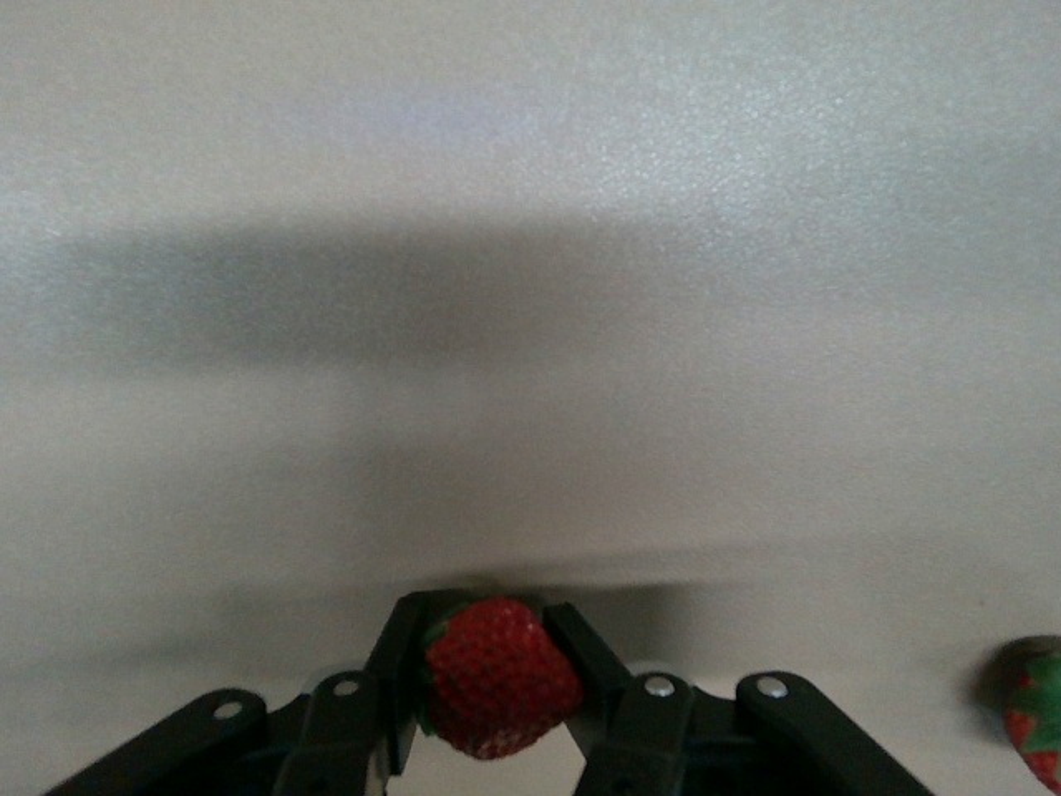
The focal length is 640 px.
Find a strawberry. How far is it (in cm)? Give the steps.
Position in the image: (503, 687)
Edge pixels: (424, 727), (549, 638)
Apparent span = sqrt((549 - 424)^2 + (727 - 638)^2) = 153 px
Real span ≈ 3.1 cm
Distance from the camera = focal length * real span / apparent span = 640 * 3.1 / 153 = 13.0 cm
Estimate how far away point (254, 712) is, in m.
0.109
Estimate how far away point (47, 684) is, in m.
0.161
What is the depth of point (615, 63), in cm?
12.1
